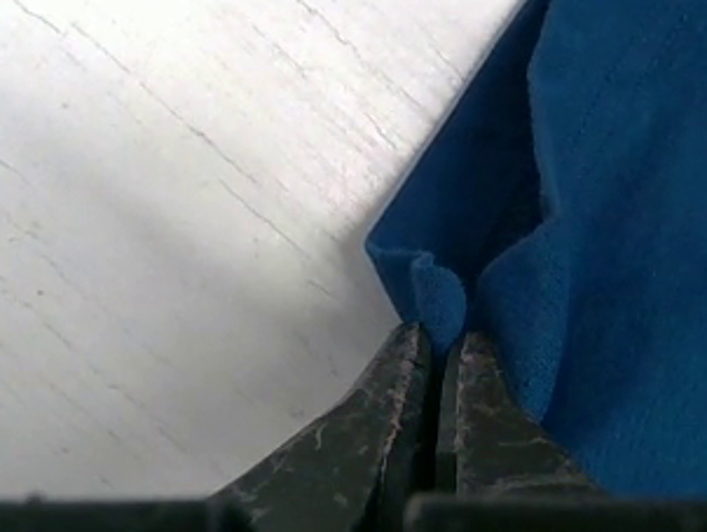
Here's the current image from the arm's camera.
What's the depth of the spot at pixel <153, 247> in this frame? [m] 0.175 meters
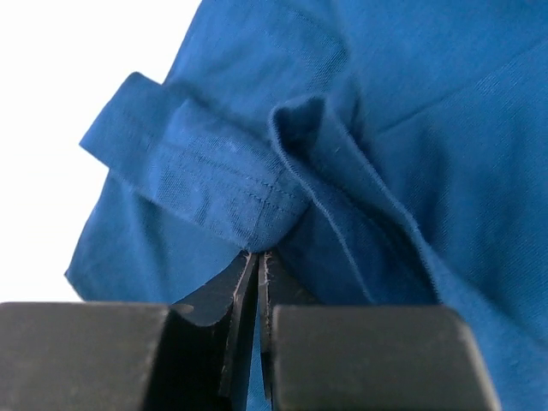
What's the depth of the spot at pixel <108, 314> in this frame? [m] 0.032 meters
